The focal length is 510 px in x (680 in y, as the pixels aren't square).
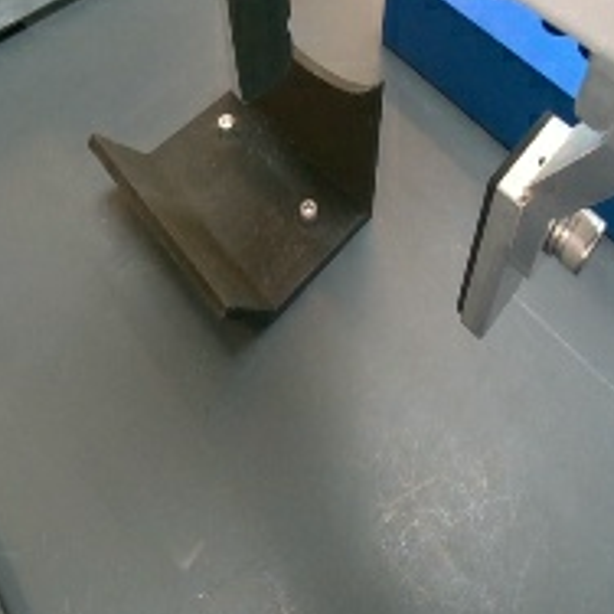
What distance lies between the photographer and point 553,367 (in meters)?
0.257

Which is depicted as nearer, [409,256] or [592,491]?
[592,491]

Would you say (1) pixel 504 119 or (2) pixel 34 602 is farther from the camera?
(1) pixel 504 119

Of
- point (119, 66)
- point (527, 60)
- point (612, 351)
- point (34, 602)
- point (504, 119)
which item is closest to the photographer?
point (34, 602)

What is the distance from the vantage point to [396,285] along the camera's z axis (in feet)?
0.920

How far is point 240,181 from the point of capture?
0.306 metres

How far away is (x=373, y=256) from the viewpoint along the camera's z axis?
289 millimetres

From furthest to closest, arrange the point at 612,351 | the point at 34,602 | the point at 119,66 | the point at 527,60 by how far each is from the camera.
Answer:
the point at 119,66 > the point at 527,60 > the point at 612,351 > the point at 34,602

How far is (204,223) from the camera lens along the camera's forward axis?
294mm

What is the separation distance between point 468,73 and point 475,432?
17.6 centimetres

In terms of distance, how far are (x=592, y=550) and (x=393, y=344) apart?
0.373 ft

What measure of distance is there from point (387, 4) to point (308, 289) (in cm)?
17.4

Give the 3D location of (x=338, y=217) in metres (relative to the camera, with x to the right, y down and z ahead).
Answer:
(0.018, -0.039, 0.292)

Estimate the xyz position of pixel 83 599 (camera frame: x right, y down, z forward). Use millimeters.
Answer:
(-93, 91, 222)

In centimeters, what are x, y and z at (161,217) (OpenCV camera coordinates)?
(-7.3, -3.4, 26.1)

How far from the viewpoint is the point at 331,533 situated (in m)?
0.229

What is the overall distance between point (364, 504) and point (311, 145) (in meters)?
0.155

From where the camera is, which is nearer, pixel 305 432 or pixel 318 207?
pixel 305 432

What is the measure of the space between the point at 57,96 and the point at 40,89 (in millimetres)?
14

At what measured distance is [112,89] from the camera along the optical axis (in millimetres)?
353

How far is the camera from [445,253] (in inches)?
11.36

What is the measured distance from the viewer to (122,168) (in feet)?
0.893

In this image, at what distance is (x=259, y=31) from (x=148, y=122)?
0.213 metres
